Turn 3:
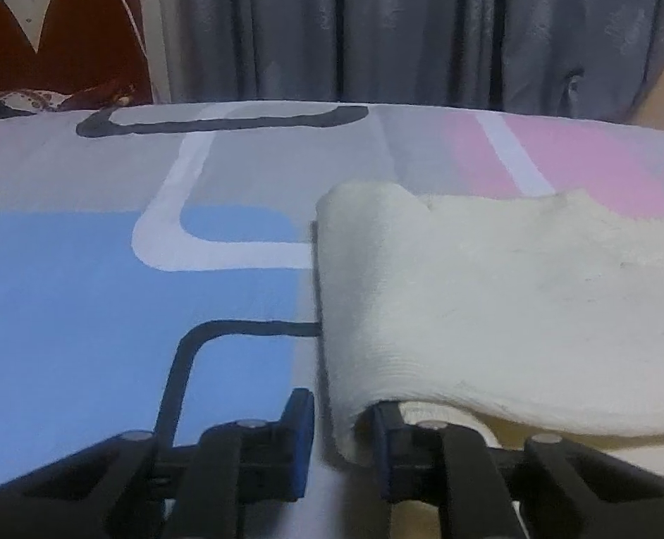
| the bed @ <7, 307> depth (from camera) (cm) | 22.6 |
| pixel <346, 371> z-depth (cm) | 16.5 |
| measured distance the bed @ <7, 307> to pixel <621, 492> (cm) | 26.0 |
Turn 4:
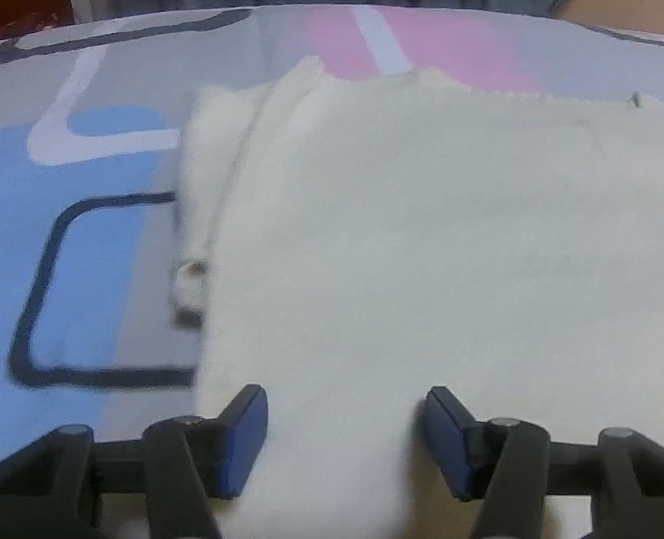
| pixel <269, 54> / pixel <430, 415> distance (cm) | 29.5 |
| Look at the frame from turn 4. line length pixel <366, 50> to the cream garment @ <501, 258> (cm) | 22.6 |
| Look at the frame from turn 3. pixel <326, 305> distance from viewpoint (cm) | 20.9 |
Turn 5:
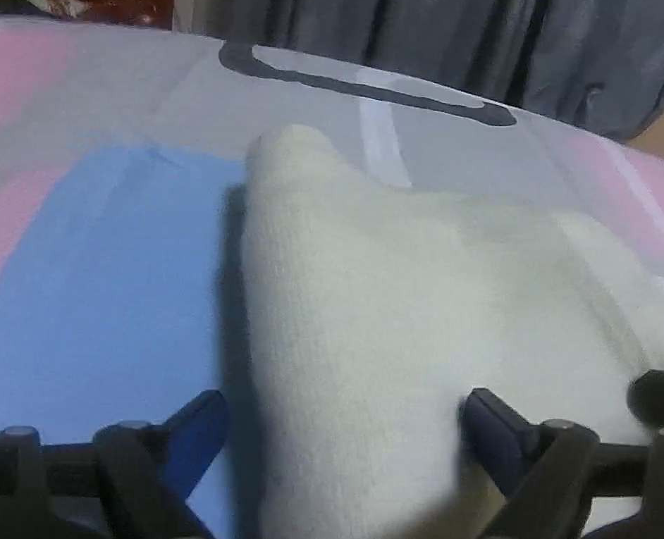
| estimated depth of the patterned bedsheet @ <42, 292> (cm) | 17.9 |
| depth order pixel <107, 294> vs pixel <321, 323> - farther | pixel <107, 294> |
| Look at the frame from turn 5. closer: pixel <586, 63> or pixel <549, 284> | pixel <549, 284> |
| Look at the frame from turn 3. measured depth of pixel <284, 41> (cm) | 114.0 |
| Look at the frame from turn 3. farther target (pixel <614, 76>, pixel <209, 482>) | pixel <614, 76> |
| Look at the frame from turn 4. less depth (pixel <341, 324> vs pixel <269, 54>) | pixel <341, 324> |
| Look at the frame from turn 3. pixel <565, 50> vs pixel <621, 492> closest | pixel <621, 492> |
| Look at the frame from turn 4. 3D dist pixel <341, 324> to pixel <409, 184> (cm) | 8.7 |
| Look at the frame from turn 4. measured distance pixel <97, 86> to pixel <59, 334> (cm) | 22.0 |
